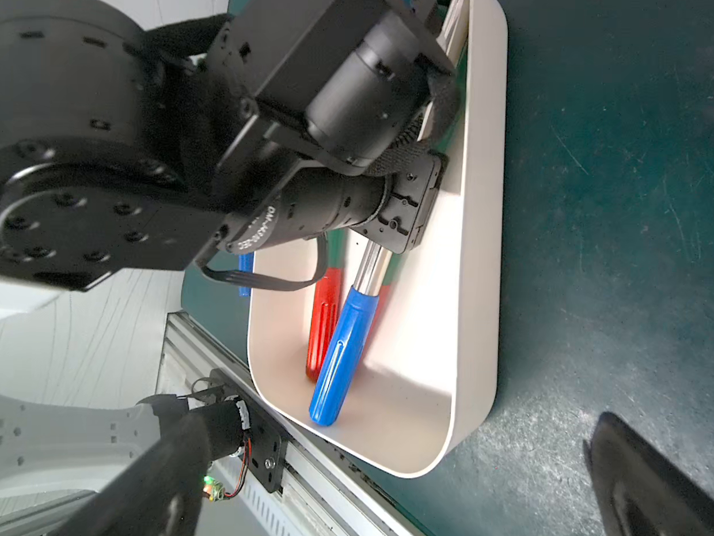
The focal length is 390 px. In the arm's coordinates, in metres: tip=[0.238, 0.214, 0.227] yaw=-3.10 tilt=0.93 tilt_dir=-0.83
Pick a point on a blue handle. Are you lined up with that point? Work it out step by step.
Blue handle: pixel (342, 353)
Going straight down, the gripper lands at: (607, 354)
Offset right in the image ≈ -0.197 m
Offset up in the image ≈ -0.011 m
Image right, in the arm's axes = (cos(yaw), sin(yaw)) = (cos(-3.10), sin(-3.10)) = (-0.999, -0.042)
Image up, in the arm's axes = (-sin(yaw), cos(yaw)) = (0.042, -0.999)
Move = offset right · image right + offset up · image up = -0.197 · (-0.999, -0.042) + (-0.011) · (0.042, -0.999) = (0.196, 0.019) m
Target = tip + move = (0.238, 0.214) + (0.196, 0.019) = (0.434, 0.233) m
Distance to move = √(0.196² + 0.019²) = 0.197 m
Lined up (within 0.02 m)? 0.197 ≥ 0.02, so no
